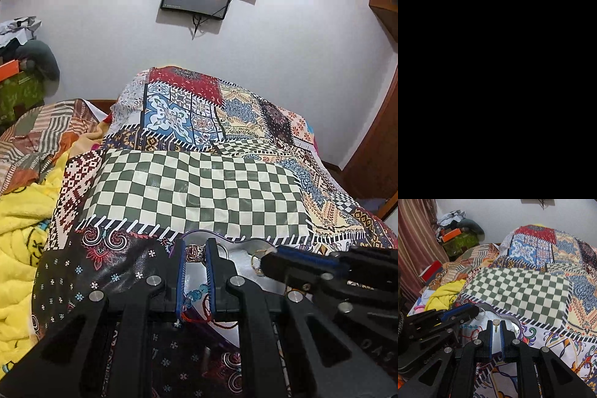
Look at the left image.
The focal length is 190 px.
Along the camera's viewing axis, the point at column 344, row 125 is 144.1 centimeters out.
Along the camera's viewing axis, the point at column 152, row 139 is 34.9 centimeters out.
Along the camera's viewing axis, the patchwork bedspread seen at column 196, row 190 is 20.5 centimeters out.
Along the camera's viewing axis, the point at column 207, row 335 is 10.1 centimeters out.
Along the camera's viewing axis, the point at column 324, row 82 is 111.9 centimeters out.
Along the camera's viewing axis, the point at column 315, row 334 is 4.8 centimeters out.
